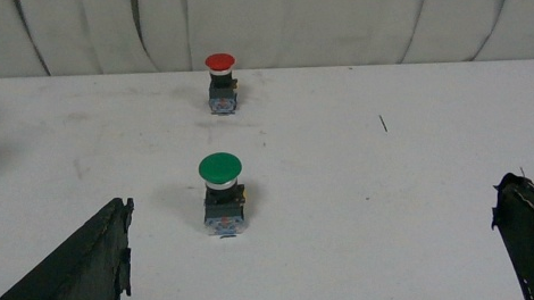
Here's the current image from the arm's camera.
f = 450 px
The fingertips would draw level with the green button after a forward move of 0.24 m.
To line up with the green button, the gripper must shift left.
